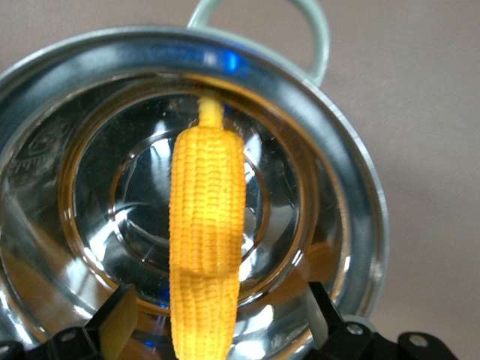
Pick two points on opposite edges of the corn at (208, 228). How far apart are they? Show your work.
Actual size ≈ 4.7 cm
Edge pixels: (170, 226), (242, 231)
Size in the image = √((242 − 170)² + (231 − 226)²) = 72 px
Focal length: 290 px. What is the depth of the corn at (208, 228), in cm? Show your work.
Depth = focal length × actual size / size in the image = 290 × 4.7 / 72 = 18.9 cm
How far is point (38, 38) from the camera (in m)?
0.24
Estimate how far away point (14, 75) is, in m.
0.13
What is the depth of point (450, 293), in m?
0.33
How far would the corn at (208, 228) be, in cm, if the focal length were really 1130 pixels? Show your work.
Depth = focal length × actual size / size in the image = 1130 × 4.7 / 72 = 73.8 cm
